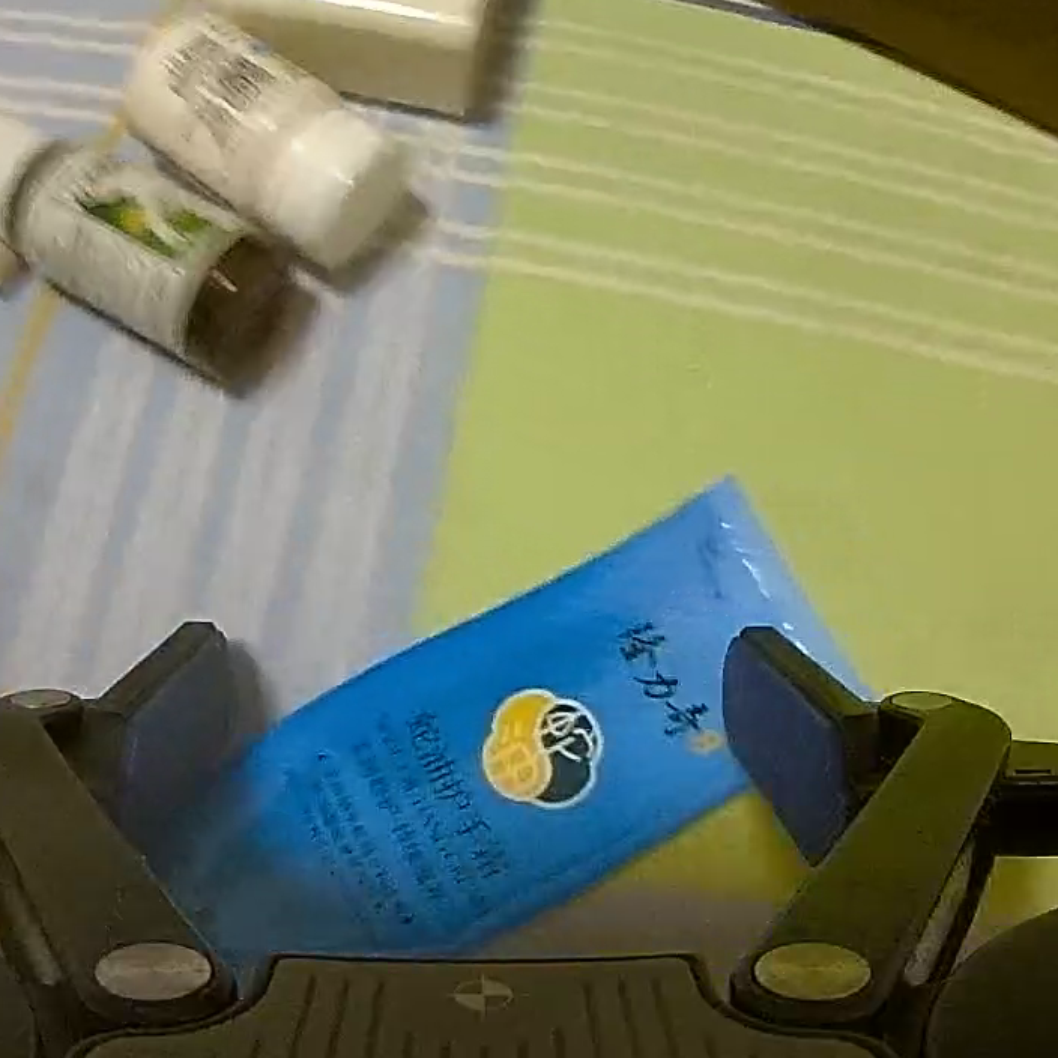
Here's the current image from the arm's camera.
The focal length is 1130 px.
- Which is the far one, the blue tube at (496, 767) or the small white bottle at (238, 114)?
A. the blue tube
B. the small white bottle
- B
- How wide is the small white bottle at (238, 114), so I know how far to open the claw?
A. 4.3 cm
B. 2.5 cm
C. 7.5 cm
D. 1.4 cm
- B
